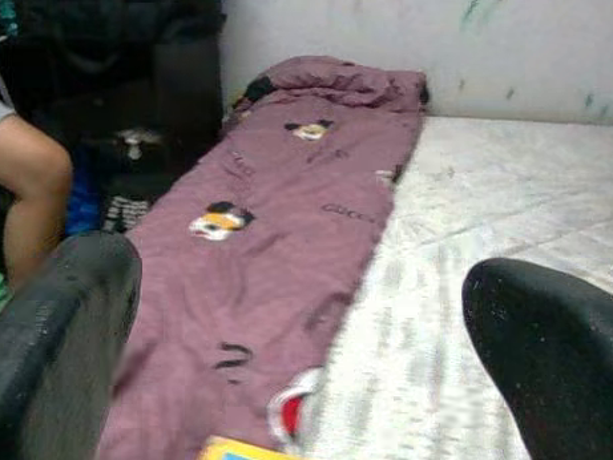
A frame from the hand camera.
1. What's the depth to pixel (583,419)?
7.3 cm.
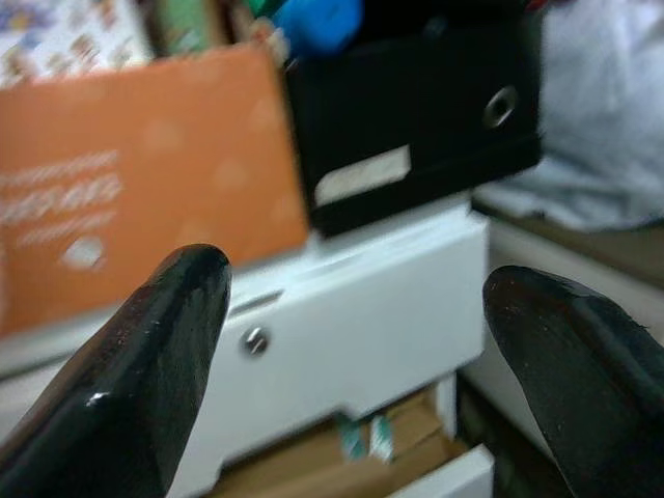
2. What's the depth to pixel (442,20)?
27.5 cm.
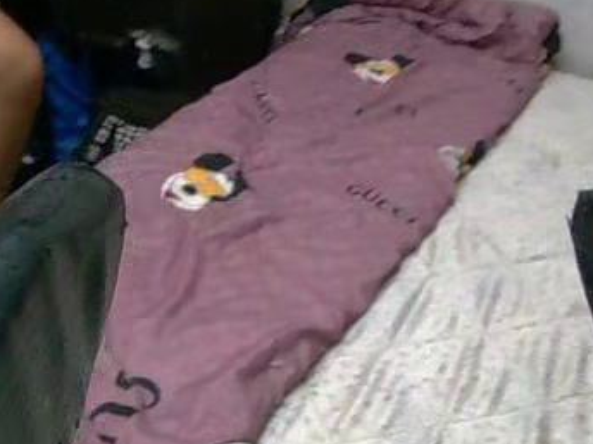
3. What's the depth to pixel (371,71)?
115.9 cm.
